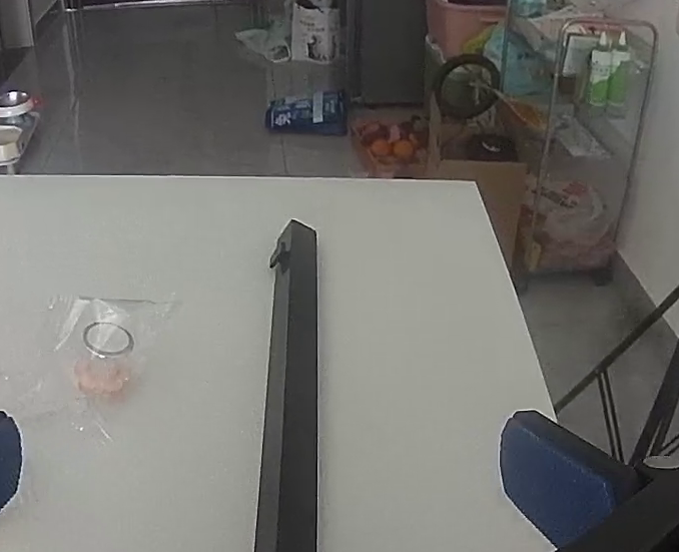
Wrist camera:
distance camera to the spot at pixel [603, 92] ... 4.8 ft
farther object (the spot at pixel [305, 260] | the spot at pixel [636, 139]) ... the spot at pixel [636, 139]
the spot at pixel [32, 382] camera depth ... 0.9 ft
the spot at pixel [274, 264] distance to camera ... 1.1 ft
